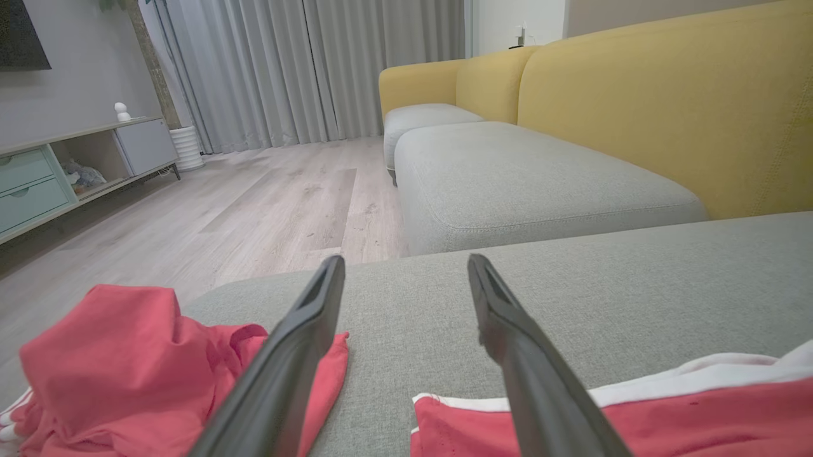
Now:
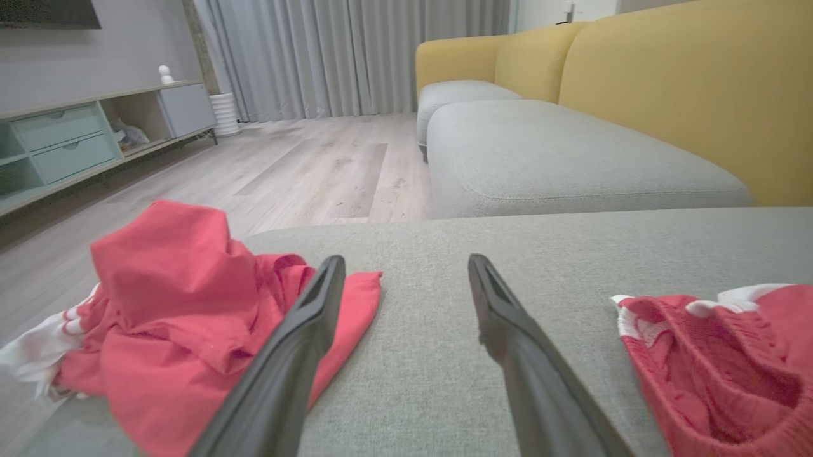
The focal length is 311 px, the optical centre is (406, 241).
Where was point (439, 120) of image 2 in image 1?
[405, 147]
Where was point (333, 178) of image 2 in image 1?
[302, 208]
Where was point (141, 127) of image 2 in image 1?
[96, 167]
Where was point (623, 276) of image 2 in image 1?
[590, 314]
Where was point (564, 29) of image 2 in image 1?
[517, 53]
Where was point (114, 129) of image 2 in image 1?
[67, 172]
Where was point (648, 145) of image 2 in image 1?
[603, 163]
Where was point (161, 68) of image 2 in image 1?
[117, 106]
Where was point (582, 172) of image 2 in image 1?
[544, 197]
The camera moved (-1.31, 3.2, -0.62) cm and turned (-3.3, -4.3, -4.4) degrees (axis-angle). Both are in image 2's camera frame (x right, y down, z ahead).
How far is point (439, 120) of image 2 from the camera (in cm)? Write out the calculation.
Same point in image 1: (405, 147)
Lens distortion: small
Corrected for the turn = (405, 147) rotated by (3.3, 4.3, 4.4) degrees = (437, 128)
Shift in y = 128 − 120 = 8 px, too small to triangulate
Estimated depth ≈ 123.2 cm
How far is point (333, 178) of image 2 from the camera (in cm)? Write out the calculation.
Same point in image 1: (302, 208)
Lens distortion: small
Corrected for the turn = (302, 208) rotated by (3.3, 4.3, 4.4) degrees = (330, 184)
Shift in y = 184 − 178 = 6 px, too small to triangulate
Estimated depth ≈ 168.2 cm
